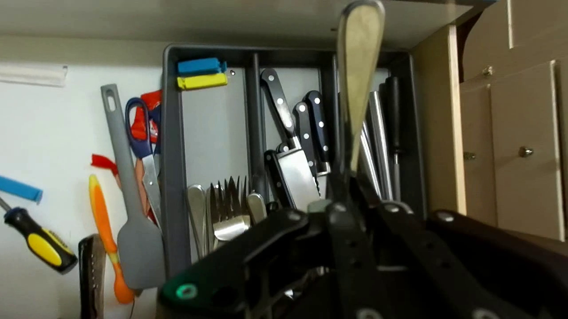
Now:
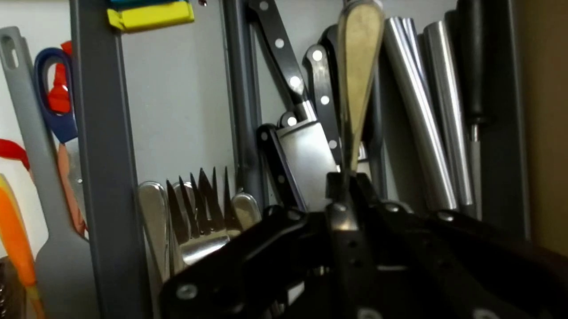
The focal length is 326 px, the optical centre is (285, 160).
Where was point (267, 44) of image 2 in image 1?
[272, 100]
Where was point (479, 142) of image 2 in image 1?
[399, 165]
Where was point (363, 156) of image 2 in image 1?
[329, 171]
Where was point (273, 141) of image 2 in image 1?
[274, 160]
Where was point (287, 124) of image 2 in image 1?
[283, 150]
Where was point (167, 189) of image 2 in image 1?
[209, 188]
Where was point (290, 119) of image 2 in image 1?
[284, 147]
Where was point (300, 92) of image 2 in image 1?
[291, 131]
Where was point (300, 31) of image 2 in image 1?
[292, 93]
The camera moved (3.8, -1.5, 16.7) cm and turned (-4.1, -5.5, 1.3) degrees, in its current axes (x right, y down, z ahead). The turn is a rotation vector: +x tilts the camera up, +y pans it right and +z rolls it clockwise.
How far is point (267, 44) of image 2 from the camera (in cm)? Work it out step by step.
In image 1: (272, 100)
Lens distortion: small
Corrected for the turn = (272, 100) rotated by (4.1, 5.5, -1.3) degrees = (302, 75)
Disparity in x = 302 - 267 = 35 px
Pixels from centre = 302 - 285 = 17 px
Depth = (focal length · move right - pixels from centre · move ahead) / disparity = (326 · 3.8 - 17 · 16.7) / 35 = (1238.8 - 283.9) / 35 = 954.9 / 35 = 27.3 cm
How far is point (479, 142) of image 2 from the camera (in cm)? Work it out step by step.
In image 1: (399, 165)
Lens distortion: small
Corrected for the turn = (399, 165) rotated by (4.1, 5.5, -1.3) degrees = (436, 138)
Disparity in x = 436 - 479 = -43 px
Pixels from centre = 436 - 285 = 151 px
Depth = (focal length · move right - pixels from centre · move ahead) / disparity = (326 · 3.8 - 151 · 16.7) / (-43) = (1238.8 - 2521.7) / (-43) = -1282.9 / (-43) = 29.8 cm
